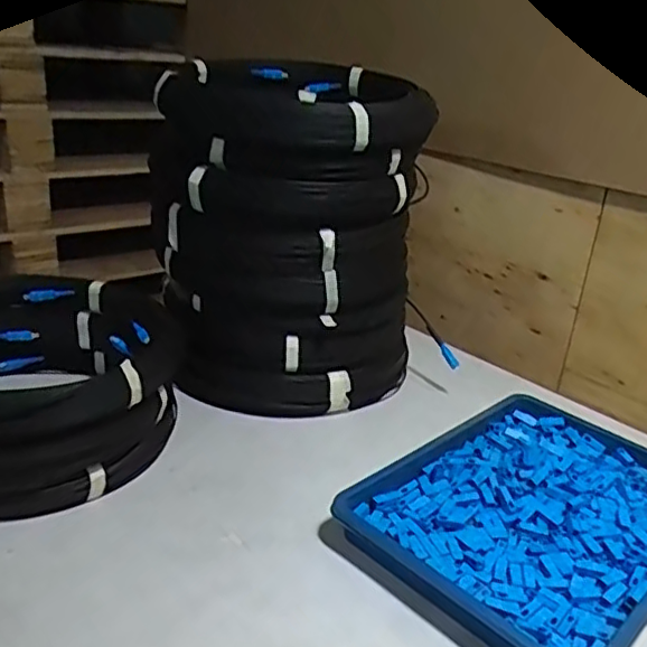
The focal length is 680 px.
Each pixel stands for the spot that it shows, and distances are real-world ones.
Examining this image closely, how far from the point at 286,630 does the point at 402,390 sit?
0.389 meters

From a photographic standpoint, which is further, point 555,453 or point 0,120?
point 0,120

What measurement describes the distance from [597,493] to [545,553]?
3.86 inches

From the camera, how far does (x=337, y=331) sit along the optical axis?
73.9 centimetres

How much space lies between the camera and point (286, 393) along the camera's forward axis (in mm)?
745

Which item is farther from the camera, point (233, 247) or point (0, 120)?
point (0, 120)

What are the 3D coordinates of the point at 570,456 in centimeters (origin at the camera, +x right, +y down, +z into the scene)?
(24.6, 13.2, 68.2)

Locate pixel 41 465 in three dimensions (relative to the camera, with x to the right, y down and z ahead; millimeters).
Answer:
(-226, 114, 549)

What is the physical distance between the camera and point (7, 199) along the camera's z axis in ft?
4.344

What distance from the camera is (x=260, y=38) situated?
0.825 m

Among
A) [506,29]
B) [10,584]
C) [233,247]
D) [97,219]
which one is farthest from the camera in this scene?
[97,219]

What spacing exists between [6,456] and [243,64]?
1.737 ft

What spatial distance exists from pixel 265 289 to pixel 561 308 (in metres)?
0.461

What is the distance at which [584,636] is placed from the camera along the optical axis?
1.621 ft

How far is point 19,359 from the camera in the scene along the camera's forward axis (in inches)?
29.74

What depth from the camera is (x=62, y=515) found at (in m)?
0.584

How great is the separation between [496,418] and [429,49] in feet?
1.462

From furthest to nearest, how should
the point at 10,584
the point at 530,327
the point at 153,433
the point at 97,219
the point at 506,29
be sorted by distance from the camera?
the point at 97,219 → the point at 530,327 → the point at 506,29 → the point at 153,433 → the point at 10,584

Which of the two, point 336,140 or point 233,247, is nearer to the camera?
point 336,140

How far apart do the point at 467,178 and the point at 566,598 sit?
25.52 inches

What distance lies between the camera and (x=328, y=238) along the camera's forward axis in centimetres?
68.5

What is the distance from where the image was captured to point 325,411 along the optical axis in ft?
2.496

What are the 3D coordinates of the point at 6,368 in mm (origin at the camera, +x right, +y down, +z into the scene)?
(-349, 50, 754)
